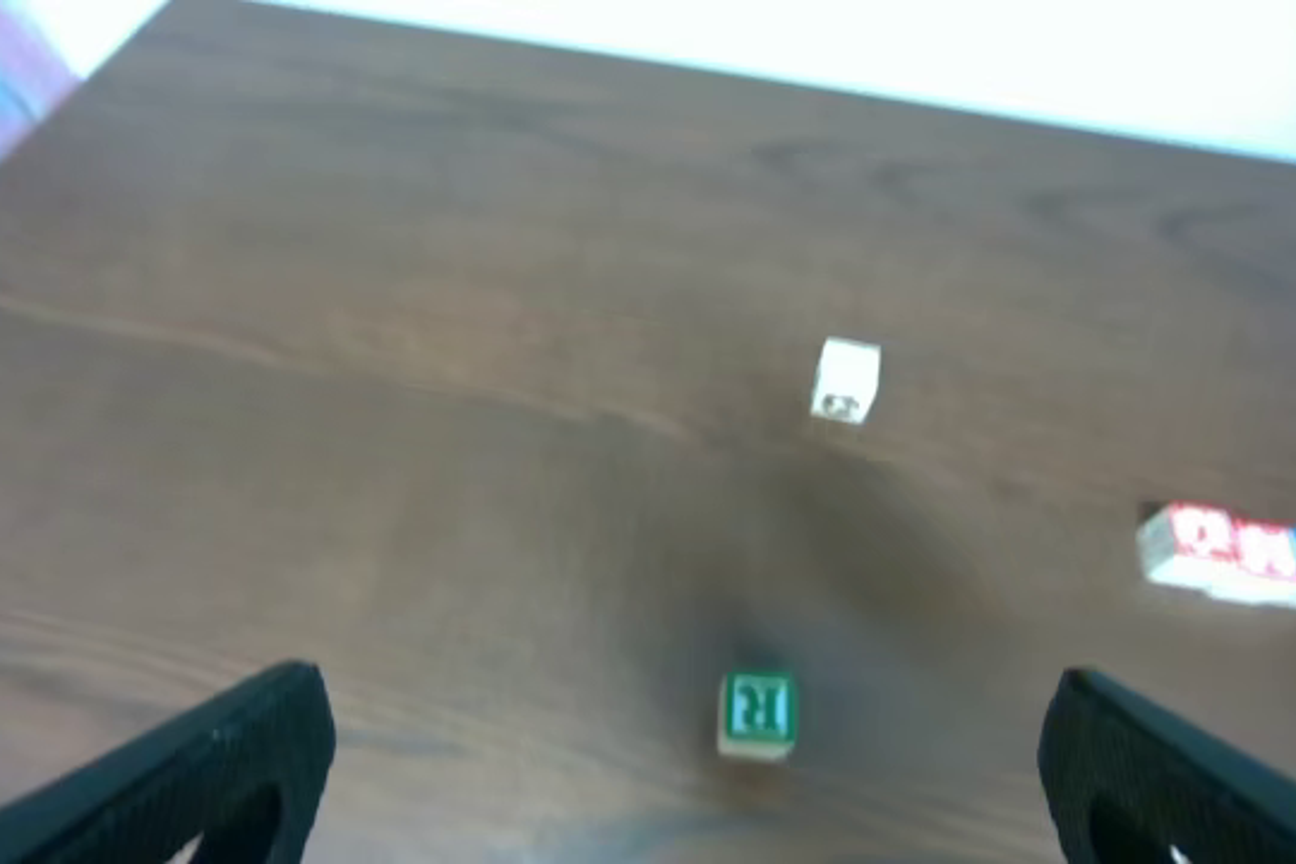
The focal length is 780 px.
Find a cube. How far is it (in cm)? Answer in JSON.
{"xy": [1189, 531], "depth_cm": 38.4}
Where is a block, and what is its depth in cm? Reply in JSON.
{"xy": [757, 706], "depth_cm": 33.0}
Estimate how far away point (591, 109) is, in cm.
58.7
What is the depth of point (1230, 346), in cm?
49.1
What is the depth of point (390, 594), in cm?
38.1
